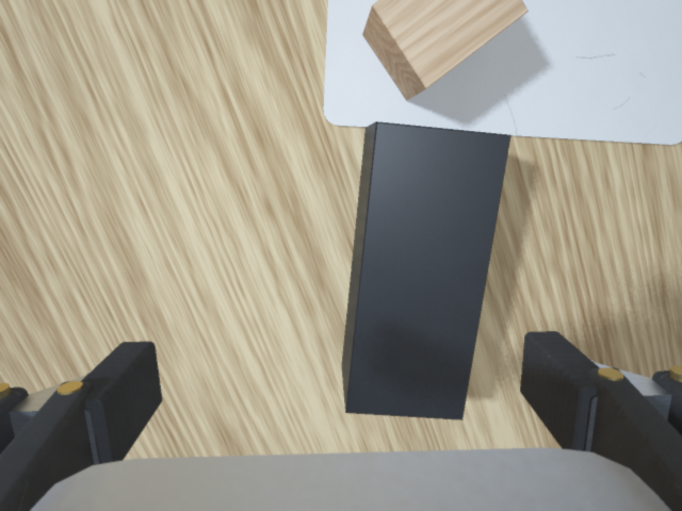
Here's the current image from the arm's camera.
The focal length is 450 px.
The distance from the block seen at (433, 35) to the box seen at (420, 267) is 11.3 centimetres.
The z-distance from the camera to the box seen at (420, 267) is 23.7 centimetres.
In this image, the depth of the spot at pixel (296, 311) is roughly 30.3 centimetres.
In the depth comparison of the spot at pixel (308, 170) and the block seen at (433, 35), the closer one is the block seen at (433, 35).
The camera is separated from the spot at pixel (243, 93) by 27.0 centimetres.
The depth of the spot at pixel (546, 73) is 27.2 centimetres.
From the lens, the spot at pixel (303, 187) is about 28.4 centimetres away.
